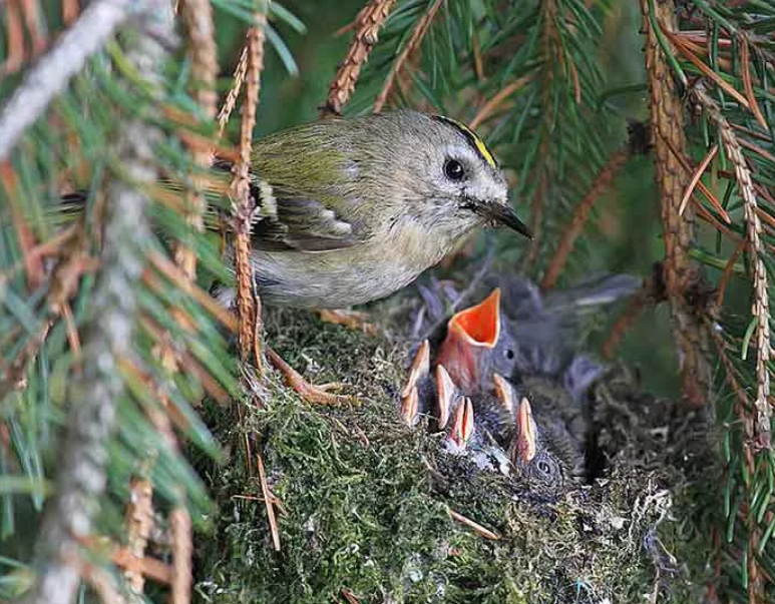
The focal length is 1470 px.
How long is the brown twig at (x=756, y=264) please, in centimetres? It's about 6.7 cm long.
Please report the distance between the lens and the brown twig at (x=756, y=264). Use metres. Estimated at 0.265 m.
